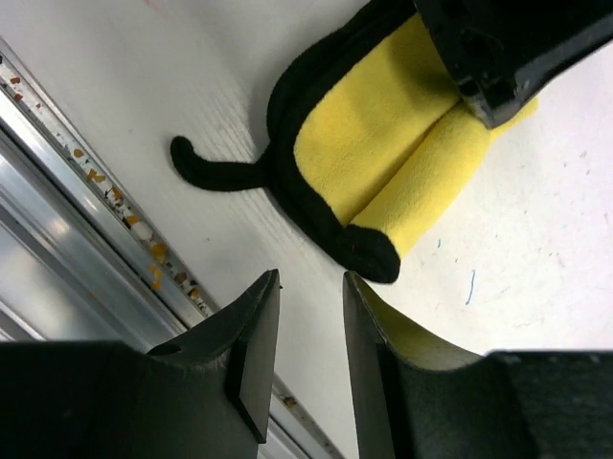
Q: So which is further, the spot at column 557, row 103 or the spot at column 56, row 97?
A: The spot at column 557, row 103
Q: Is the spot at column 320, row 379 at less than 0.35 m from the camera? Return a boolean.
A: True
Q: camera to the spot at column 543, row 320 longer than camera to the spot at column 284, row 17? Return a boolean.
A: True
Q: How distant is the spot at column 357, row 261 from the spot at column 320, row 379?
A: 0.081 m
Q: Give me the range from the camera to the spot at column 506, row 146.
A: 0.245 m
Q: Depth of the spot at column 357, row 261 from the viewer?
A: 0.187 m
